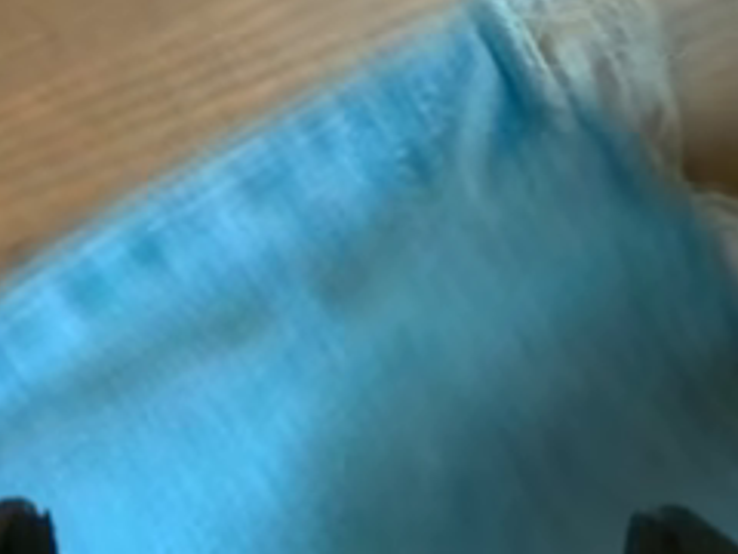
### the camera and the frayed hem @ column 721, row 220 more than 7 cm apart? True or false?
true

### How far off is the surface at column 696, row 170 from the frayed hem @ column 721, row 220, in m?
0.009 m

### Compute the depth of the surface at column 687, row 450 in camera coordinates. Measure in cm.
16.9 cm

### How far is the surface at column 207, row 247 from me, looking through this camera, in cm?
18.9 cm

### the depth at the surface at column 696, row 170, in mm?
163 mm

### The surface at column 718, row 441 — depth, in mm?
168 mm

